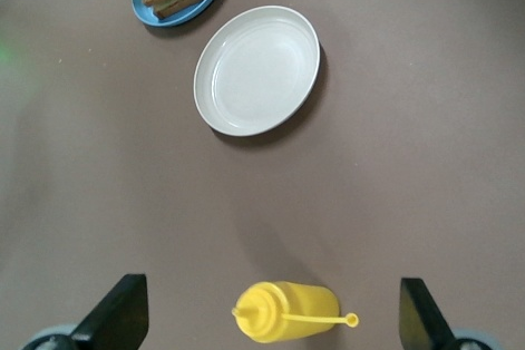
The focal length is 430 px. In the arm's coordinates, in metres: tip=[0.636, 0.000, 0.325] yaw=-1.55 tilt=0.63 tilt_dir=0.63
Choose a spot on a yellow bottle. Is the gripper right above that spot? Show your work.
Yellow bottle: at (279, 311)
Spot straight below the gripper: (416, 295)
Offset right in the picture ~ -0.090 m
Offset up in the picture ~ -0.011 m
Picture right, in the arm's axes = (cos(yaw), sin(yaw)) = (cos(-1.55), sin(-1.55)) = (0.021, -1.000)
Picture up, in the arm's axes = (-sin(yaw), cos(yaw)) = (1.000, 0.021)
Move = offset right * picture right + offset up * picture up = -0.090 * (0.021, -1.000) + (-0.011) * (1.000, 0.021) = (-0.013, 0.090) m
Goal = tip + move = (0.636, 0.000) + (-0.013, 0.090) = (0.623, 0.090) m
Length of the move = sqrt((-0.013)**2 + 0.090**2) = 0.091 m
Lined up (within 0.02 m)? 0.091 >= 0.02, so no
